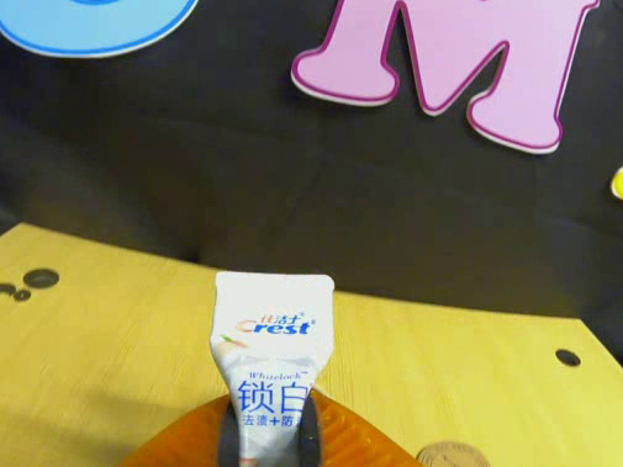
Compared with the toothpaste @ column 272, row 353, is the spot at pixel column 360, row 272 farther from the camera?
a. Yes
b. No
a
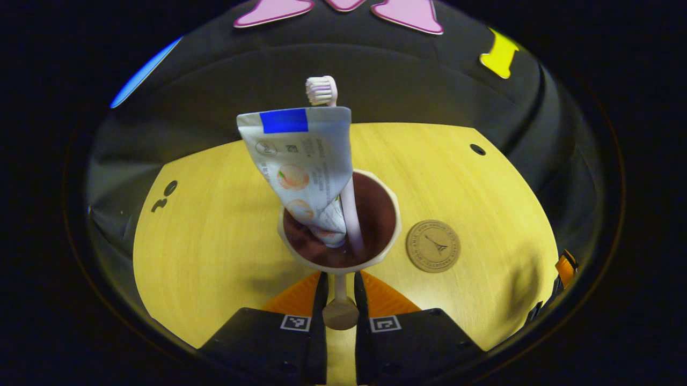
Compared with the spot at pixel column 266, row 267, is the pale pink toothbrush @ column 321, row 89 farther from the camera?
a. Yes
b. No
b
